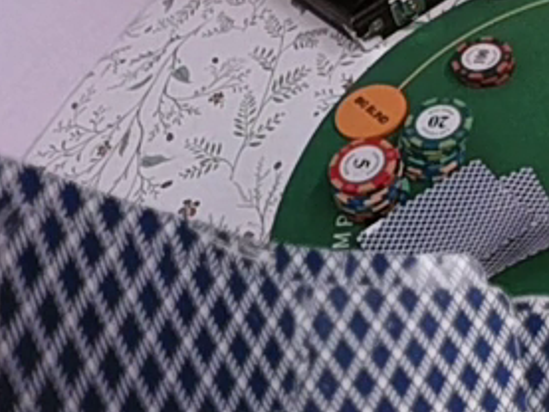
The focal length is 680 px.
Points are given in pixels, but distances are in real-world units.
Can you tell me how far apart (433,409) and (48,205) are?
0.040 m

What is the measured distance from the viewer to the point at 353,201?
37.5 centimetres

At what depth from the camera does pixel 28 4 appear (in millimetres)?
579

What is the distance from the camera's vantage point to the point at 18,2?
571 mm

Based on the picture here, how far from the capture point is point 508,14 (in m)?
0.452

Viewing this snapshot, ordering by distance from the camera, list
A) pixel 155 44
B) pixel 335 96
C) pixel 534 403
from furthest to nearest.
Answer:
1. pixel 155 44
2. pixel 335 96
3. pixel 534 403

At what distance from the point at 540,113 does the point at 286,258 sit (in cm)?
36.6

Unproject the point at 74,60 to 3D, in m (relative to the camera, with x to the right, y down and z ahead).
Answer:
(-0.195, -0.142, 0.631)

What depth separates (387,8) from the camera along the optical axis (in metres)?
0.471

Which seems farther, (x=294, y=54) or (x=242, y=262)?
(x=294, y=54)

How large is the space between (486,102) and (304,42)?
0.568ft

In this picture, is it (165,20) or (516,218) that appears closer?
(516,218)

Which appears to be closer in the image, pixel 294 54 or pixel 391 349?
pixel 391 349

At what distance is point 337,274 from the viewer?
0.212ft

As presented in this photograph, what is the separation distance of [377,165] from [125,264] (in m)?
0.327

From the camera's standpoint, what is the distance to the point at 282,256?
63mm

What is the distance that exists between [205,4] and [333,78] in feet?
0.683

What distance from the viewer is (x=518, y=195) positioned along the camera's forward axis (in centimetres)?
35.5

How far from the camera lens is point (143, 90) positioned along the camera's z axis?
58.4 cm

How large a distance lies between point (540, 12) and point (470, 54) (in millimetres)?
71

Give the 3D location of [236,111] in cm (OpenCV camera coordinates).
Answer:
(-2.9, -7.1, 50.8)

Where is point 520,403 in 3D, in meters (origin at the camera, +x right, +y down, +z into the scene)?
(0.026, 0.021, 0.066)

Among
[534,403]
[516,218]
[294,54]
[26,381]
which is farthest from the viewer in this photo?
[294,54]
